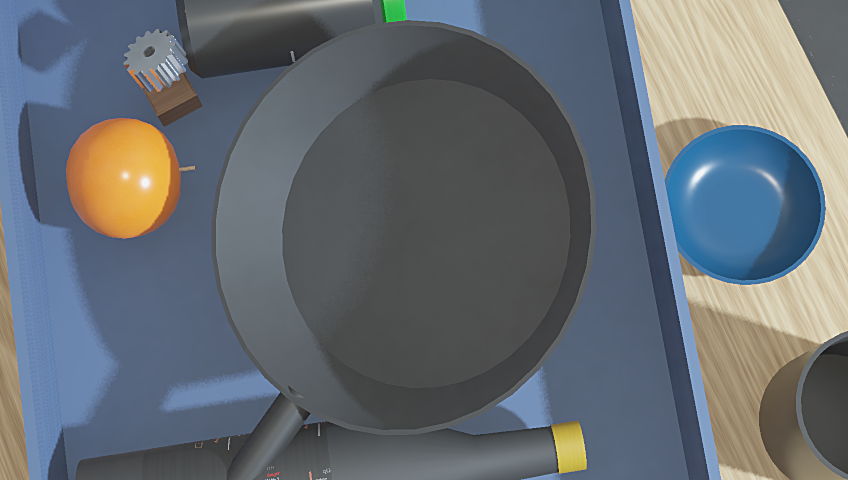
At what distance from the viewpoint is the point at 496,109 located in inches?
37.00

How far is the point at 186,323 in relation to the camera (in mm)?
1020

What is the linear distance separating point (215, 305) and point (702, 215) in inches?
12.63

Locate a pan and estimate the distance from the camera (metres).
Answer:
(400, 233), 0.955 metres

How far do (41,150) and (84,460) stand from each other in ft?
0.710

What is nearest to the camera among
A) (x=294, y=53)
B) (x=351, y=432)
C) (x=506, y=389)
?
(x=506, y=389)

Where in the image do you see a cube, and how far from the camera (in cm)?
(174, 100), 101.9 cm

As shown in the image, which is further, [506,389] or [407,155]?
[407,155]

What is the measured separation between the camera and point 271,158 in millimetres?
972

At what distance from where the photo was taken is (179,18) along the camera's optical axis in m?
0.992

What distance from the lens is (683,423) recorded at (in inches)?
38.87

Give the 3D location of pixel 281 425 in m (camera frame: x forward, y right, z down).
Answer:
(0.926, -0.083, 0.108)

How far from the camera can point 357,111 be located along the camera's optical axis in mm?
973

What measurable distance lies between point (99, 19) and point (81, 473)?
311 mm

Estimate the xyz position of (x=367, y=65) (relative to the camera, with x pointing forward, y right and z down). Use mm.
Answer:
(953, -34, -105)

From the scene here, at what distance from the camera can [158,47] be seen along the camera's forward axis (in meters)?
0.984

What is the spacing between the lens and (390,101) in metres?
0.966

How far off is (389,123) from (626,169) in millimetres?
172

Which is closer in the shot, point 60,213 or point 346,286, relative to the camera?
point 346,286
